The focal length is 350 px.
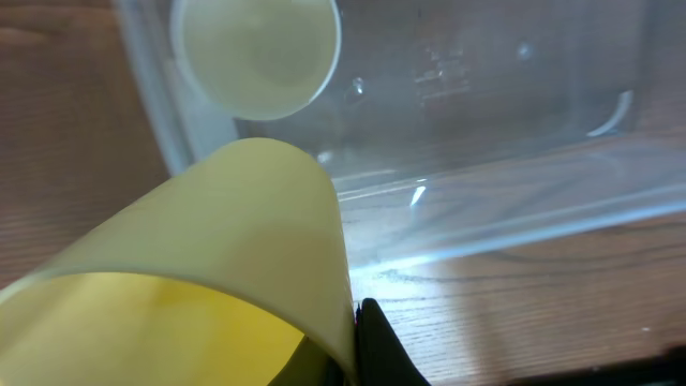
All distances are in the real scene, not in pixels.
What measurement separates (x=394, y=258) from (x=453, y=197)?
0.07 m

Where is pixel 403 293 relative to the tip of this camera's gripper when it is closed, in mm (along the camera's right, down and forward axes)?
(51, 53, 208)

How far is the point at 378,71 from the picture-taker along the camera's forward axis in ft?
0.80

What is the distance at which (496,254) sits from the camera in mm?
293

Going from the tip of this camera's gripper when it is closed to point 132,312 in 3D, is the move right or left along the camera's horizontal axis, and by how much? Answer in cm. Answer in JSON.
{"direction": "left", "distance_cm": 5.9}

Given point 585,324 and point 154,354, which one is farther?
point 585,324

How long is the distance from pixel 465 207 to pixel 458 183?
21 mm

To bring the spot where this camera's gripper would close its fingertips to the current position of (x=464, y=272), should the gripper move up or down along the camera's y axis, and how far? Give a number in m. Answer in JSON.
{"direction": "down", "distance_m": 0.034}

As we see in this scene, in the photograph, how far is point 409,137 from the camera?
0.26 meters

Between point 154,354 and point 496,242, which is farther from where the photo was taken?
point 496,242

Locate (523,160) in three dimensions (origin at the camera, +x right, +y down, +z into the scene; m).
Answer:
(0.137, -0.026, 0.266)

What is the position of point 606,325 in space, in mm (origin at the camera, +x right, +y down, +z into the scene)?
(240, 122, 318)

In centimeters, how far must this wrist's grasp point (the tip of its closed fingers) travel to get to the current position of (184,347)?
4.8

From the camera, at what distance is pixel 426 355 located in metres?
0.32

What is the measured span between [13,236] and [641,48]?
1.633ft

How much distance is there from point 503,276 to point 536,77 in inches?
6.40

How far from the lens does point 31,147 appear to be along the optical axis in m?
0.26

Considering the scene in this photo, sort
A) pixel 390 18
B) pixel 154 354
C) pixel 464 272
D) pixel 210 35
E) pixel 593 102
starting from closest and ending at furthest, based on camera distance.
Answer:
pixel 154 354 → pixel 210 35 → pixel 390 18 → pixel 593 102 → pixel 464 272

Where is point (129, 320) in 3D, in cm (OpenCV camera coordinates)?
(-6.0, 3.5, 9.5)

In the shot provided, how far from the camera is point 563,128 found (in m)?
0.26

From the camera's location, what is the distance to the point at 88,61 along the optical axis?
23.9 cm

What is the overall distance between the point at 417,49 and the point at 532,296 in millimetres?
233

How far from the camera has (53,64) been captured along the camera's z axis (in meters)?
0.24

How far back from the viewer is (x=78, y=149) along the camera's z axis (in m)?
0.26

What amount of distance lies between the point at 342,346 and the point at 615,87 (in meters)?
0.29

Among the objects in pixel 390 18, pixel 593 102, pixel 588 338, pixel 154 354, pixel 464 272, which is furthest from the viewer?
pixel 588 338

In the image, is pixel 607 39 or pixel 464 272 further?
pixel 464 272
